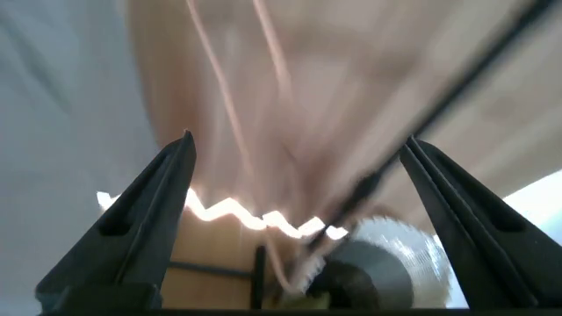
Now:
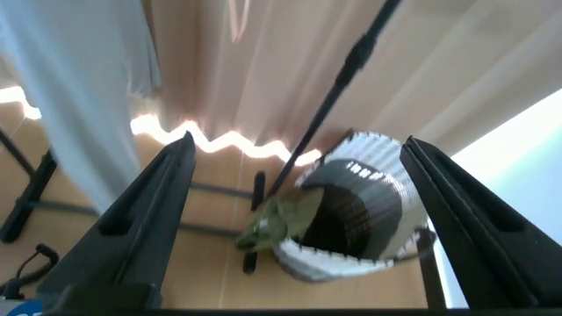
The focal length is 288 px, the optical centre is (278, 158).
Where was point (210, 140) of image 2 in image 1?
[207, 207]
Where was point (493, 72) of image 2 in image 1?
[495, 150]
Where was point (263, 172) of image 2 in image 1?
[264, 246]
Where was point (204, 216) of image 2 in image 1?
[200, 297]
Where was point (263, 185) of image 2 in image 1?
[265, 260]
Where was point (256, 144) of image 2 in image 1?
[255, 214]
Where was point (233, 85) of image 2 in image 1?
[231, 161]
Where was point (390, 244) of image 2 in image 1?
out of view
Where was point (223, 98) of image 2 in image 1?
[221, 171]
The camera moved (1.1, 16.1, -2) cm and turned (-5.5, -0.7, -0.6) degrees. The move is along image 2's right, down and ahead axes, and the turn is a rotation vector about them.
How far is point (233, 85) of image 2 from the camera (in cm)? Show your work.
Match in image 1: (231, 161)
Lens distortion: small
With the camera's turn undone = (231, 161) rotated by (5.5, 0.7, 0.6) degrees = (235, 133)
Disparity in y = 133 - 85 = 48 px
Pixels from centre = 133 - 158 = -25 px
Depth = (focal length * move down - pixels from centre * move ahead) / disparity = (288 * 16.1 - (-25) * (-2)) / 48 = (4636.8 - 50) / 48 = 4586.8 / 48 = 95.6 cm
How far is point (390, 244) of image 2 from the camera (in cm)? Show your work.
Match in image 1: out of view, so can't triangulate
Depth: about 77.2 cm
